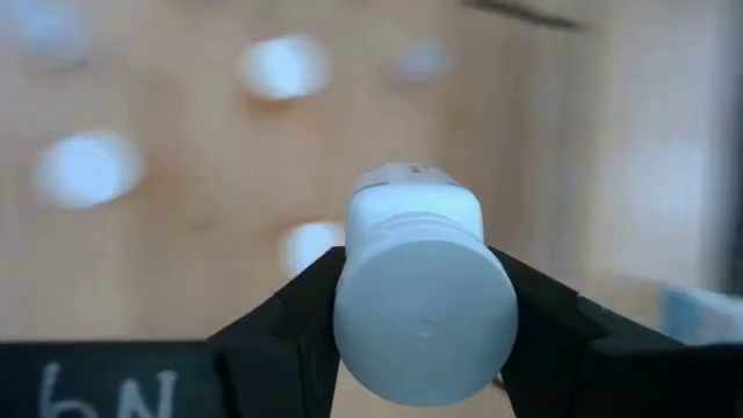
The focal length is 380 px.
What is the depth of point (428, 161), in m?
0.422
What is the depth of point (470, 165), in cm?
44.8
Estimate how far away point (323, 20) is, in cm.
36.4
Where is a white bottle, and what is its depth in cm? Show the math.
Position in the image: (425, 295)
Endpoints: (340, 276), (516, 299)
Size in pixels = √((516 - 340)² + (299 - 276)²) = 177 px
True size ≈ 3.7 cm
Depth = focal length · true size / size in pixels = 380 · 3.7 / 177 = 7.9 cm
